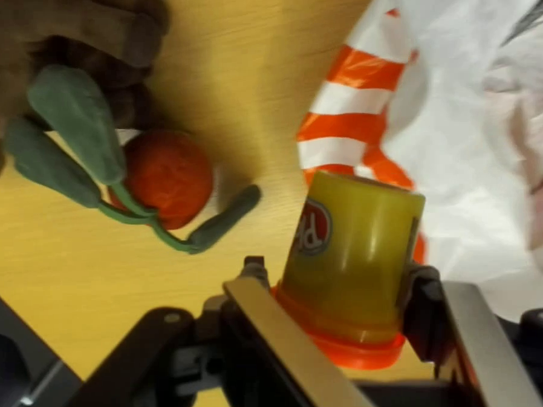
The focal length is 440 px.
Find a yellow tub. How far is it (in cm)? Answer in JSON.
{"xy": [352, 260], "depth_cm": 13.7}
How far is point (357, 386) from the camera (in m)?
0.092
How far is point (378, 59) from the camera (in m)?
0.256
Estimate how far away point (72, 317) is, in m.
0.565
